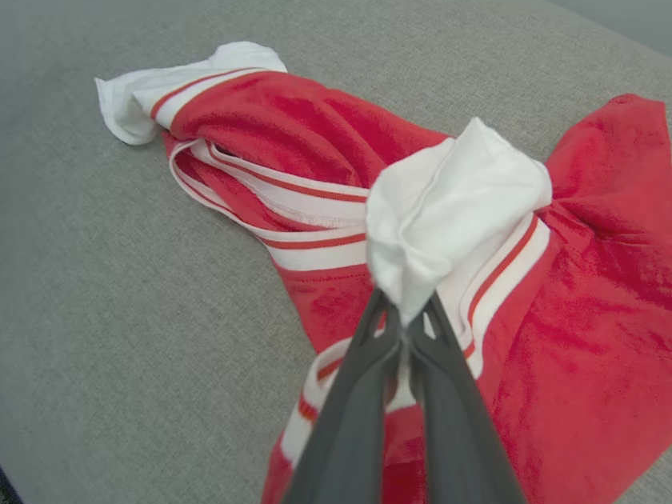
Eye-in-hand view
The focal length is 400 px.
Query: How far is the garment at (598,283) from me, looking through this camera, in millimetres? Tell me briefly.
Result: From the lens, the garment at (598,283) is about 170 mm away.
Query: Compute the depth of the surface at (665,336) in camera coordinates. Answer in millimetres. Tell me briefly.
Result: Along the camera's viewing axis, the surface at (665,336) is 151 mm out.
Query: please estimate depth for the surface at (523,107)
Answer in millimetres. Tell me briefly.
Result: The surface at (523,107) is at a depth of 239 mm.
Query: How much deeper does the surface at (131,258) sit in the image than the surface at (584,223), in millimetres? Tell me briefly.
Result: The front-to-back separation from the surface at (584,223) back to the surface at (131,258) is 62 mm.
Query: Depth reading at the surface at (645,159), in millimetres? Tell me briefly.
Result: The surface at (645,159) appears at a camera distance of 177 mm.
Query: How far do you reckon the surface at (131,258) is from the garment at (598,283), in millimetres? Tell me briefly.
Result: The surface at (131,258) and the garment at (598,283) are 248 mm apart.
Query: Looking at this photo, what's the depth of the surface at (198,141), in millimetres? Tell me briefly.
Result: The distance from the camera to the surface at (198,141) is 228 mm.
